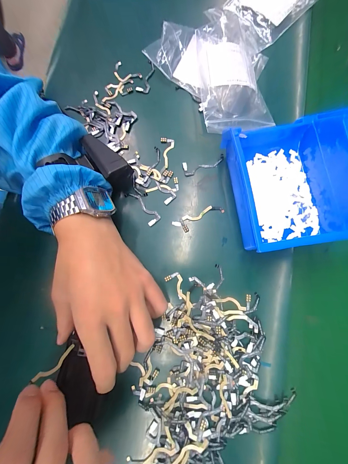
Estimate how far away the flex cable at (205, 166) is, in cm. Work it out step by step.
Edge pixels: (182, 169), (223, 160)
Real size ≈ 5.3 cm
Size in the image = √((223 − 182)² + (169 − 160)²) = 42 px
Focal length ≈ 210 px
Distance from the camera = focal length × real size / size in the image = 210 × 5.3 / 42 = 26.5 cm
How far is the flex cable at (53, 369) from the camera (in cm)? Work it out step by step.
Edge pixels: (30, 383), (74, 345)
Real size ≈ 5.2 cm
Size in the image = √((74 − 30)² + (383 − 345)²) = 58 px
Distance from the camera = focal length × real size / size in the image = 210 × 5.2 / 58 = 18.8 cm
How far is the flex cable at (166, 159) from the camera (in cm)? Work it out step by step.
Edge pixels: (164, 138), (165, 175)
Real size ≈ 4.8 cm
Size in the image = √((165 − 164)² + (175 − 138)²) = 37 px
Distance from the camera = focal length × real size / size in the image = 210 × 4.8 / 37 = 27.2 cm
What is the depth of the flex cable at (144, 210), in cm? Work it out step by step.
Edge pixels: (129, 193), (153, 225)
Real size ≈ 4.9 cm
Size in the image = √((153 − 129)² + (225 − 193)²) = 40 px
Distance from the camera = focal length × real size / size in the image = 210 × 4.9 / 40 = 25.7 cm
